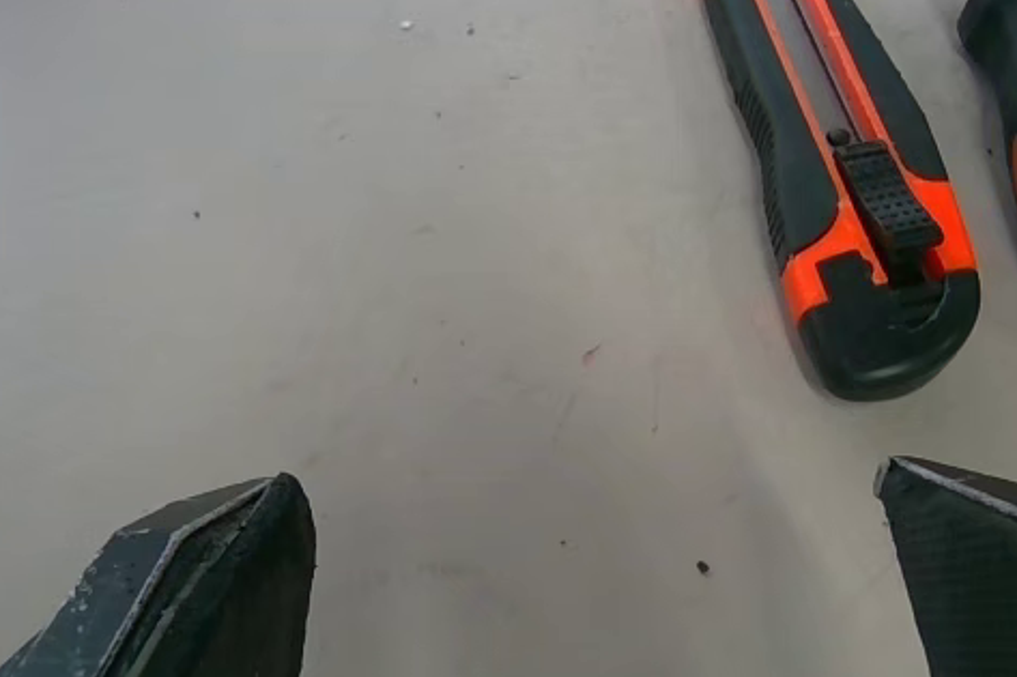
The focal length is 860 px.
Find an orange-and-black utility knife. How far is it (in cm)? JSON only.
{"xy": [865, 222], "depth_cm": 16.8}
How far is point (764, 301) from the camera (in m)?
0.174
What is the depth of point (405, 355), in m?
0.174
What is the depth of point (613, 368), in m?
0.171
